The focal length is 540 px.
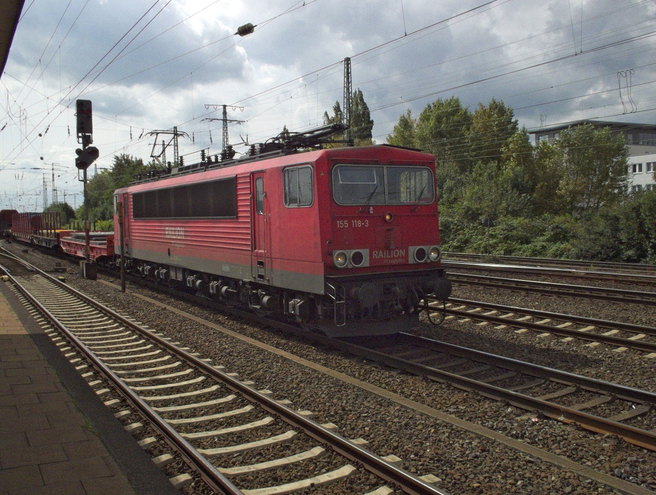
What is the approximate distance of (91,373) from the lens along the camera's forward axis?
7.71m

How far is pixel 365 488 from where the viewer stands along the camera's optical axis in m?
4.30

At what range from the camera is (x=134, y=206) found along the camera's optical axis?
16886mm

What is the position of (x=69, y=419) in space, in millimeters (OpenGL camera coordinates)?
(-2723, -1816, -5672)

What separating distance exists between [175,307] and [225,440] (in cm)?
826

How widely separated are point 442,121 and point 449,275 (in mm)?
44579

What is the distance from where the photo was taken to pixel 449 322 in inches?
416

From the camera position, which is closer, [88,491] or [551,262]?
[88,491]

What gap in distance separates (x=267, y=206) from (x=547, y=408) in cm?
562

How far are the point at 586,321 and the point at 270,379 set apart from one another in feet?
19.5

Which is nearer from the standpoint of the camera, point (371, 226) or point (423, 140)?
point (371, 226)

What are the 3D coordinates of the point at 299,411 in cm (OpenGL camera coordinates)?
(-31, -182, -600)

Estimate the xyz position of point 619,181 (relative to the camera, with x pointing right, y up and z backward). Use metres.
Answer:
(23.16, 5.25, -43.28)

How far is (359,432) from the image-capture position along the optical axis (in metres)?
5.48

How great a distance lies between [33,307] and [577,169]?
138 ft

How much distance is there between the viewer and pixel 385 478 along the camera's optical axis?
14.4 feet

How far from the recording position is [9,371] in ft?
24.5

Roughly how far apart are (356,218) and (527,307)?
17.4 ft

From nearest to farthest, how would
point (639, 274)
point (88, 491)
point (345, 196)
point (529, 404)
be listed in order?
point (88, 491), point (529, 404), point (345, 196), point (639, 274)

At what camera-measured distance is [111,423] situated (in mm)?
5729

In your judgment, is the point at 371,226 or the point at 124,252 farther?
the point at 124,252

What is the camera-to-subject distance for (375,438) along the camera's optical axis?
5.30 meters

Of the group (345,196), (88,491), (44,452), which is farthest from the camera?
(345,196)
